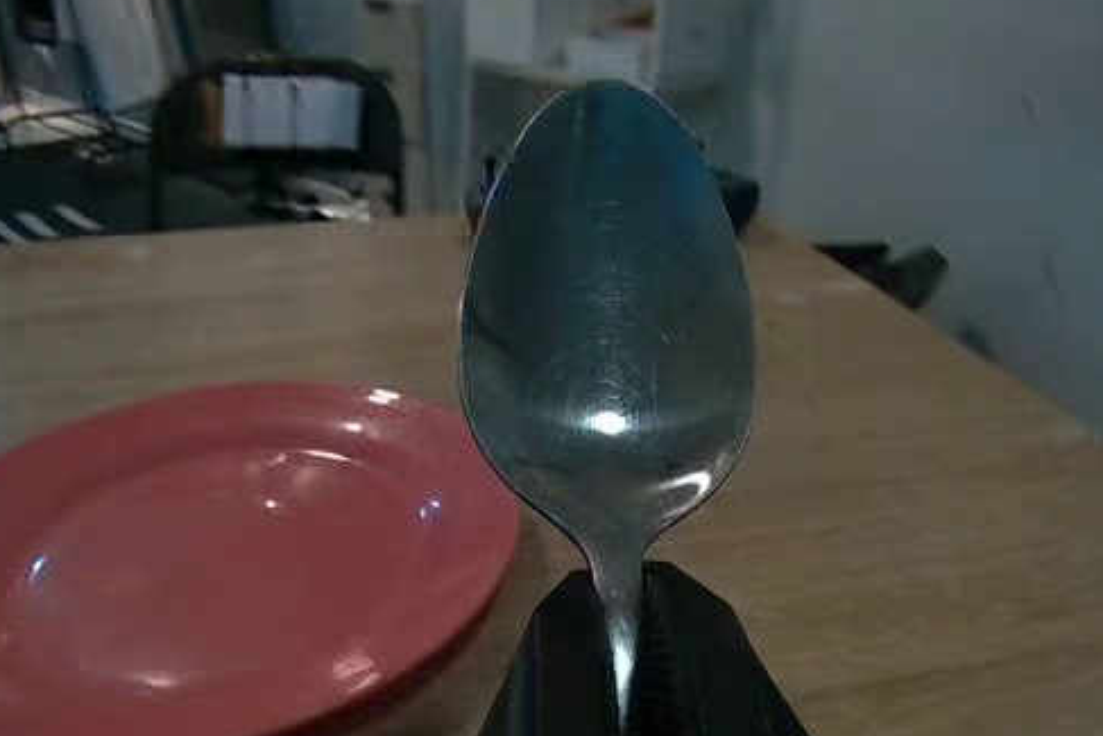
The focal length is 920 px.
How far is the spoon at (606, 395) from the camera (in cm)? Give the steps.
Real span ≈ 4.0 cm
Endpoints: (460, 395), (753, 395)
Apparent span = 753 - 460 = 293 px
Distance = focal length · real span / apparent span = 920 · 4.0 / 293 = 12.6 cm
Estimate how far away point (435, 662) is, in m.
0.270
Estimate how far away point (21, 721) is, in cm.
24.1
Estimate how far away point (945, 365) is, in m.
0.470
